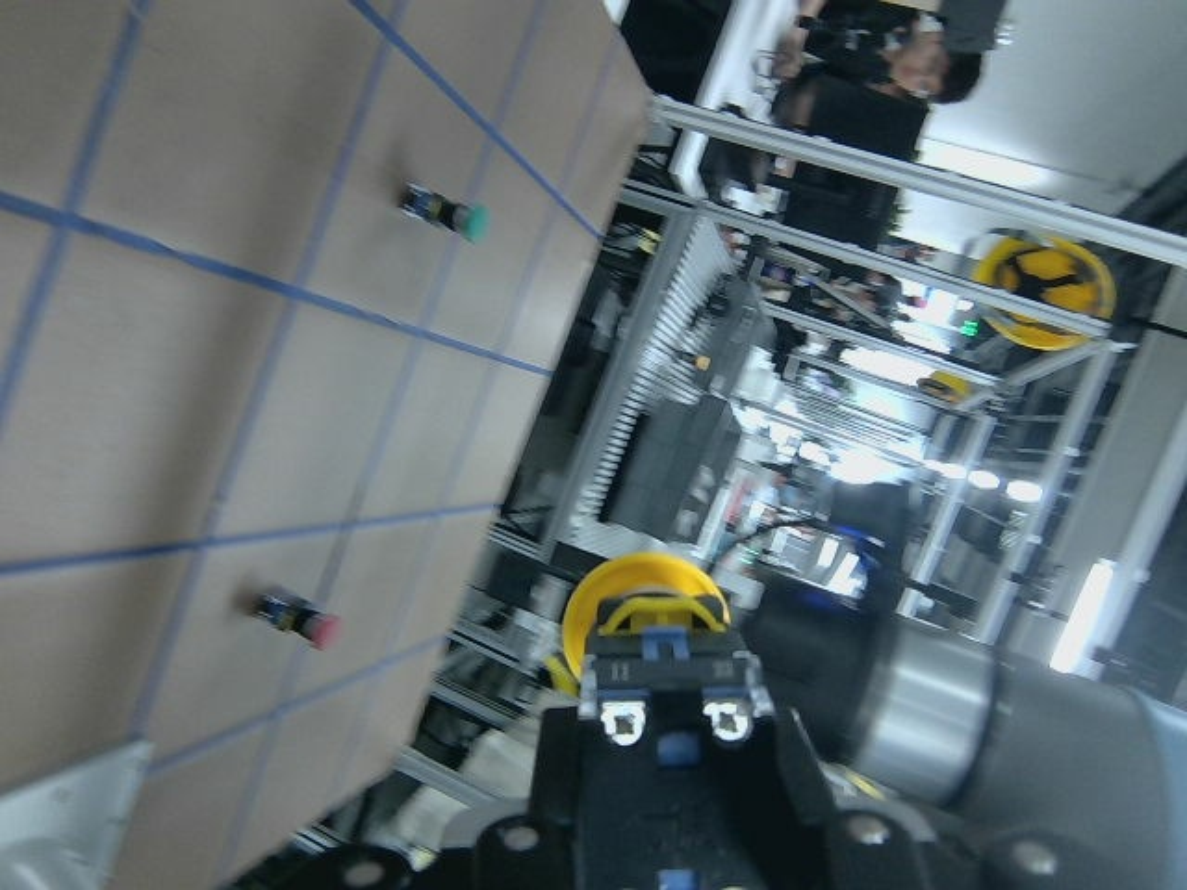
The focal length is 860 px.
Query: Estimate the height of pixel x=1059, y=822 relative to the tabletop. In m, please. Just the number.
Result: 0.609
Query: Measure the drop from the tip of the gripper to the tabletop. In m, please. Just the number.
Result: 0.470
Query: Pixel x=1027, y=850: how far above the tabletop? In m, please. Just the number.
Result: 0.517
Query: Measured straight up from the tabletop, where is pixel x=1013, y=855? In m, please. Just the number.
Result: 0.516
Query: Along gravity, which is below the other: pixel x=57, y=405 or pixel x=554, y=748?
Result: pixel x=57, y=405
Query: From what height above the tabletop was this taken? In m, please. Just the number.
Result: 0.477
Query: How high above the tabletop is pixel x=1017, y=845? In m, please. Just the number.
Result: 0.516
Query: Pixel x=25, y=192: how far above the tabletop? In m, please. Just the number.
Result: 0.000
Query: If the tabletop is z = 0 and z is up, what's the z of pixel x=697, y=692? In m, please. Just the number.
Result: 0.472
